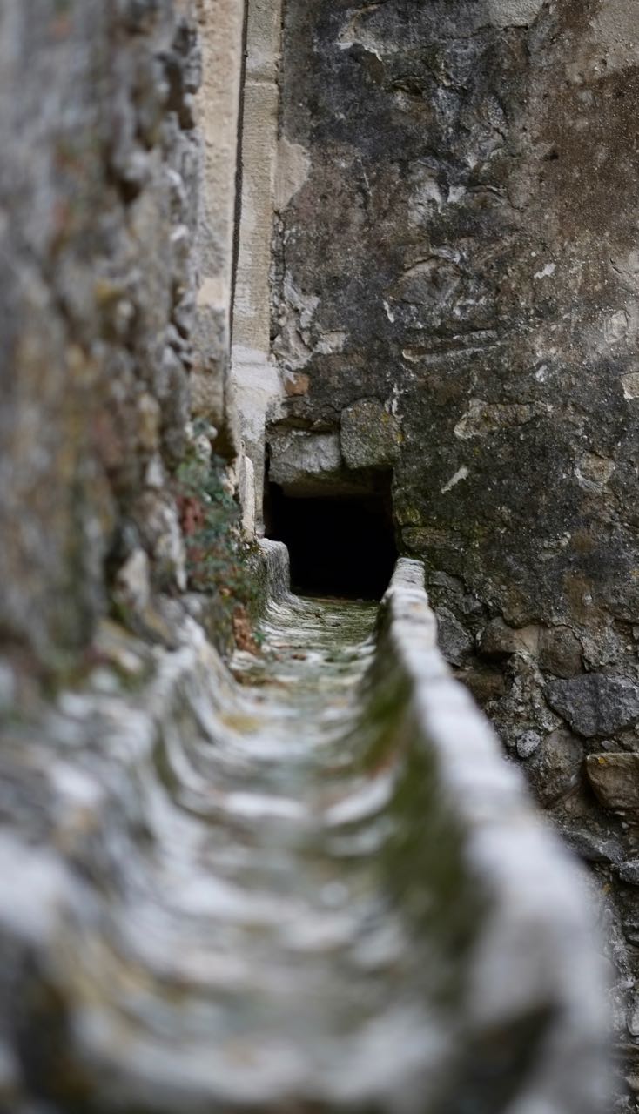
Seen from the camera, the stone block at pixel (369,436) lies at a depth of 3.35 m.
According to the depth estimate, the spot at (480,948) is 1.59 m from the camera.
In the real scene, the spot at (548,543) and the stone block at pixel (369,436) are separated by 0.41 m, point to point.
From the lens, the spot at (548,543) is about 3.29 m away.
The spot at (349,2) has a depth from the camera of 3.39 m.
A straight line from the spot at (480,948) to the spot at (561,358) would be 1.89 m long.
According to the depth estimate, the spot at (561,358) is 3.29 m from the camera.
